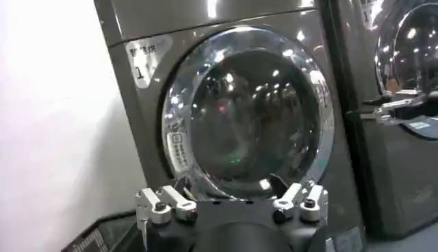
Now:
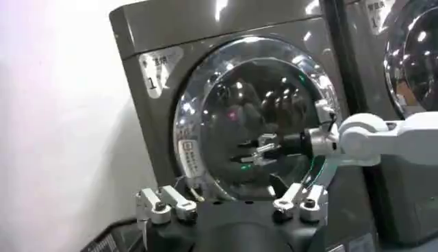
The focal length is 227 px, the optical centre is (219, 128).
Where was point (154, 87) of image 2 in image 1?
[142, 77]
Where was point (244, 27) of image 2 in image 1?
[236, 17]
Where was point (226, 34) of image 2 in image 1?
[217, 24]
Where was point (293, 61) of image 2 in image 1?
[285, 53]
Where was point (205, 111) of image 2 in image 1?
[195, 105]
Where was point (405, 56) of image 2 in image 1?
[395, 53]
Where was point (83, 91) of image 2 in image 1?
[69, 82]
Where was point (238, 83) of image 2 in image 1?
[229, 75]
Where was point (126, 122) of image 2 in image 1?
[113, 116]
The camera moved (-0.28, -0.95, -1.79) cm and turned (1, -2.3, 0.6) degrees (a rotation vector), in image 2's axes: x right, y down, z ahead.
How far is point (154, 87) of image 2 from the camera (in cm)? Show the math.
Match in image 1: (142, 77)
Lens distortion: small
Without the rotation = (142, 77) rotated by (-1, 2.3, -0.6) degrees = (152, 83)
Parallax in y = 83 - 87 = -4 px, too small to triangulate
Depth by eye ≈ 65.6 cm
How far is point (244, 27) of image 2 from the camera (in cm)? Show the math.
Match in image 1: (236, 17)
Lens distortion: small
Without the rotation = (236, 17) rotated by (-1, 2.3, -0.6) degrees = (244, 21)
Parallax in y = 21 - 27 = -6 px, too small to triangulate
Depth by eye ≈ 68.9 cm
